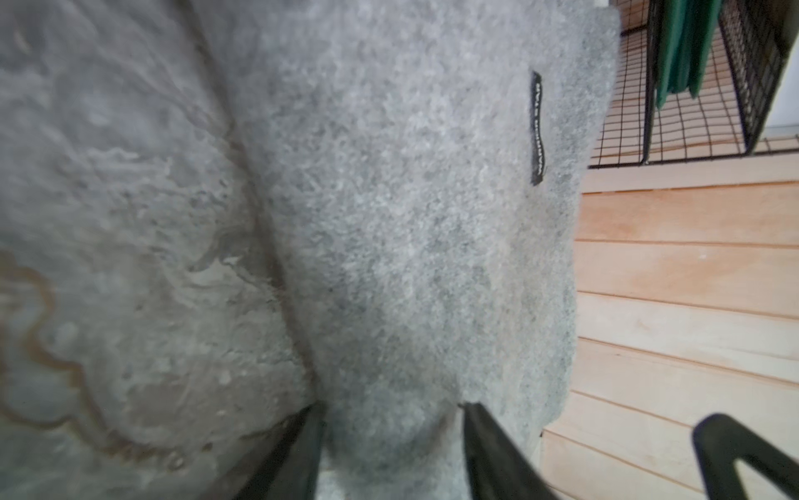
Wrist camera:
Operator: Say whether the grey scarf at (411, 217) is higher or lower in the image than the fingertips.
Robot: higher
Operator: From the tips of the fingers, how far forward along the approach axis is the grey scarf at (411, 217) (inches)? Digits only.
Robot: 0.5
